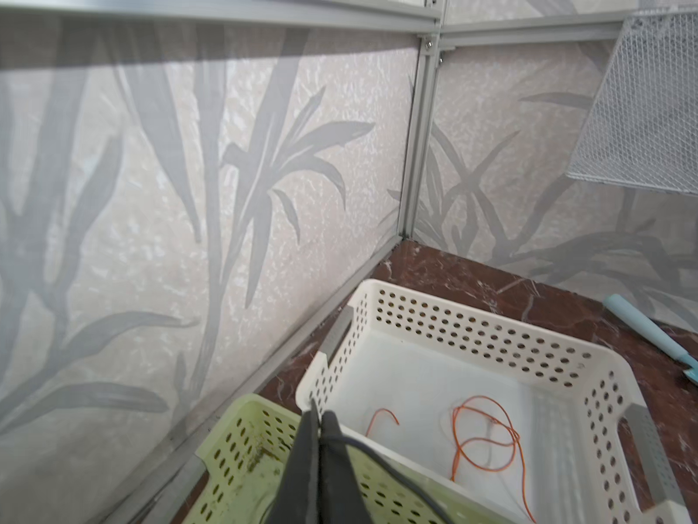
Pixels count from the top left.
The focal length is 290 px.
From where the picture was taken, point (397, 307) is about 434 mm away.
Seen from the camera, point (361, 262) lies at a depth of 639 mm.
The straight-line distance between point (275, 41) and point (322, 269) is 313 mm.
